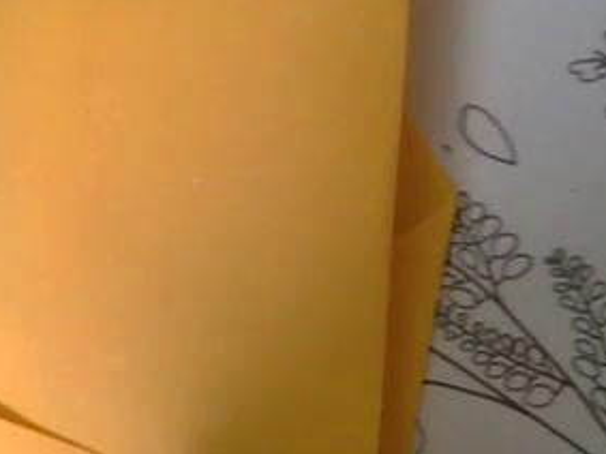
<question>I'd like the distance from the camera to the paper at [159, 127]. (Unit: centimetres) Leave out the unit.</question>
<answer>8.6</answer>
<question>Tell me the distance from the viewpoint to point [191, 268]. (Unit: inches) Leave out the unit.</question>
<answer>3.5</answer>
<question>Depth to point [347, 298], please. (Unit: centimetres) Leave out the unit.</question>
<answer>8.6</answer>
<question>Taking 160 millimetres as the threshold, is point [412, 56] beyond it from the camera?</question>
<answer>No</answer>
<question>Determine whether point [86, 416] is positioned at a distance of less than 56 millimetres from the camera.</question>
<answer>No</answer>
